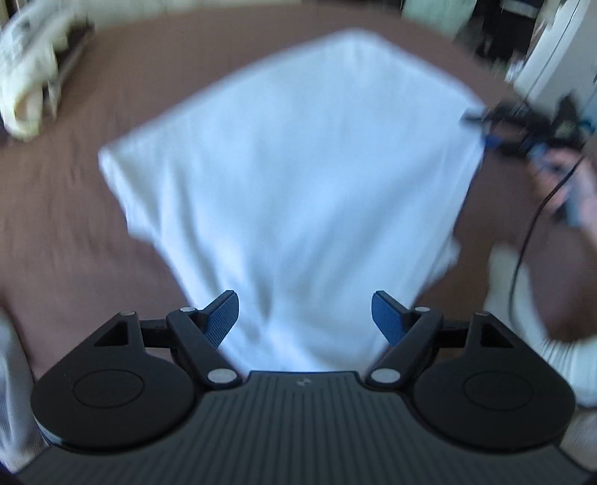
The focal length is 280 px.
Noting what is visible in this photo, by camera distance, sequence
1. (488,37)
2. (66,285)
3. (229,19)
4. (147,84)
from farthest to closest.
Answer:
(488,37) → (229,19) → (147,84) → (66,285)

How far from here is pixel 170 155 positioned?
26.0 cm

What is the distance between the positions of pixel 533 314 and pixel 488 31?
1750 mm

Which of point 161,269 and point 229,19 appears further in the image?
point 229,19

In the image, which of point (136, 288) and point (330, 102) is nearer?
point (136, 288)

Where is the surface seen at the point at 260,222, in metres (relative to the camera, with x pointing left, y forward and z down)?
(0.036, 0.234, -0.011)

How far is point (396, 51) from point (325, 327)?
0.583 metres

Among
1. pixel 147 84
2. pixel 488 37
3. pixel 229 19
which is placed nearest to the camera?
pixel 147 84

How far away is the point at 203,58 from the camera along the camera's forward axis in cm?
36.8

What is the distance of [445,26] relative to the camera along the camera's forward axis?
35.84 inches

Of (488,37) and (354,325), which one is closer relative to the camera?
(354,325)

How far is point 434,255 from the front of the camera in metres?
0.245

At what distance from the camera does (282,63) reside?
14.75 inches

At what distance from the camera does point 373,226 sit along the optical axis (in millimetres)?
247

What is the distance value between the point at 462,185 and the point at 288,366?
0.282m

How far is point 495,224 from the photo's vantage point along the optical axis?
0.280 metres

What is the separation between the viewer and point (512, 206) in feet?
0.992

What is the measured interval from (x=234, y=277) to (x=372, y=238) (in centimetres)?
12.3

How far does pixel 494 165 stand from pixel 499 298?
224 millimetres

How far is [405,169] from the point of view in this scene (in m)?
0.290

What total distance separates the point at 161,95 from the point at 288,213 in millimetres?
263

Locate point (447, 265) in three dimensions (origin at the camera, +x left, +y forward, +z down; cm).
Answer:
(-14.1, 24.3, 2.9)

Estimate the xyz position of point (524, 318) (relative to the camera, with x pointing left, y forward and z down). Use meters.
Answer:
(-0.245, 0.225, 0.092)
